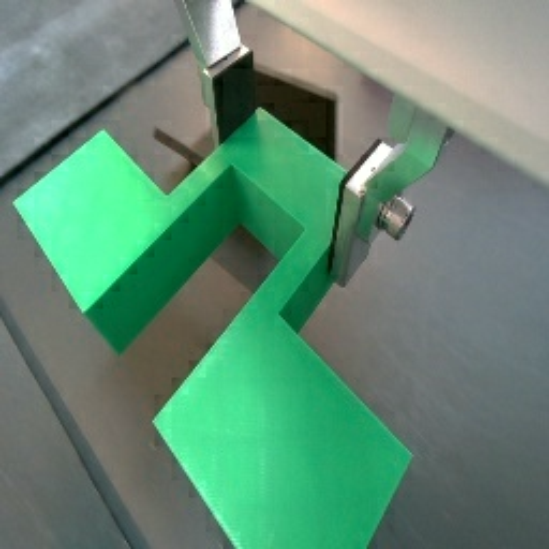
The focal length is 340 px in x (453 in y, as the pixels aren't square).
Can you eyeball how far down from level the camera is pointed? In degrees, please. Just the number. 51
